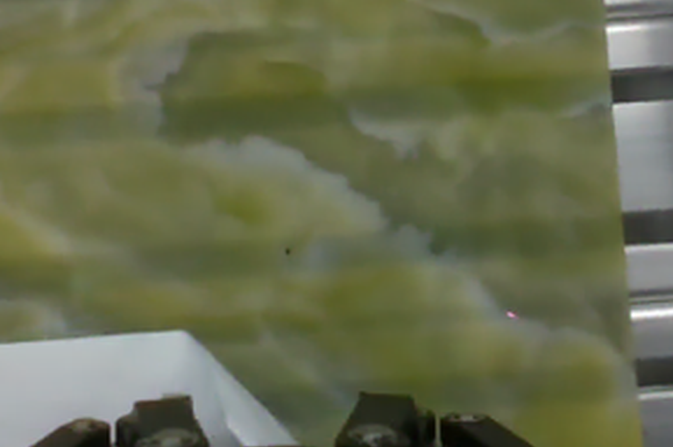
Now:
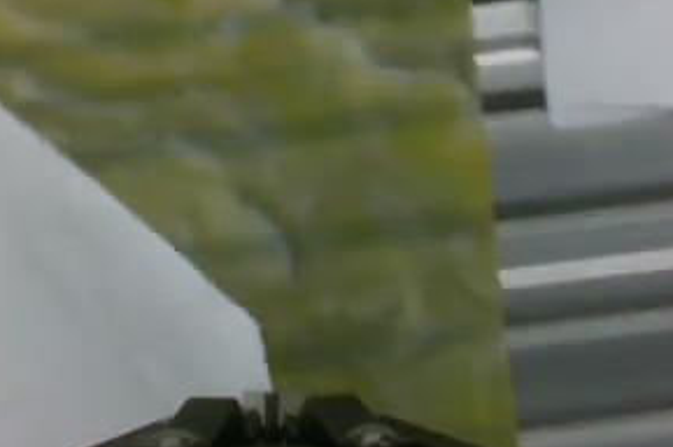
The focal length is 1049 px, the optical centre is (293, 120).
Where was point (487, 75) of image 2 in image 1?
[643, 337]
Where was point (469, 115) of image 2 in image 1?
[620, 389]
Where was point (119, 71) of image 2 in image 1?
[174, 305]
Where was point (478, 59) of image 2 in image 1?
[633, 315]
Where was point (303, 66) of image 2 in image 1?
[409, 310]
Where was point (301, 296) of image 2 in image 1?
out of view
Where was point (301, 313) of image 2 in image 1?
out of view
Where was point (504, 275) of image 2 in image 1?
out of view
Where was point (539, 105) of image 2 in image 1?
out of view
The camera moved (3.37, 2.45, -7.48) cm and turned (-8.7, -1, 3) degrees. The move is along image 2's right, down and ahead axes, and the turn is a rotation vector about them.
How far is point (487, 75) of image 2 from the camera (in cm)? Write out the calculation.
Same point in image 1: (643, 337)
Lens distortion: small
Without the rotation = (643, 337) rotated by (8.7, 1, -3) degrees = (664, 157)
Shift in x = 664 - 487 = 177 px
Pixels from centre = 664 - 293 = 371 px
Depth = (focal length * move right - pixels from centre * move ahead) / shift = (1049 * 3.37 - 371 * (-7.48)) / 177 = (3535.13 - (-2775.08)) / 177 = 6310.21 / 177 = 35.7 cm
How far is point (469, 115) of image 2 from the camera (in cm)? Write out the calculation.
Same point in image 1: (620, 389)
Lens distortion: small
Without the rotation = (620, 389) rotated by (8.7, 1, -3) degrees = (641, 208)
Shift in x = 641 - 469 = 172 px
Pixels from centre = 641 - 293 = 348 px
Depth = (focal length * move right - pixels from centre * move ahead) / shift = (1049 * 3.37 - 348 * (-7.48)) / 172 = (3535.13 - (-2603.04)) / 172 = 6138.17 / 172 = 35.7 cm
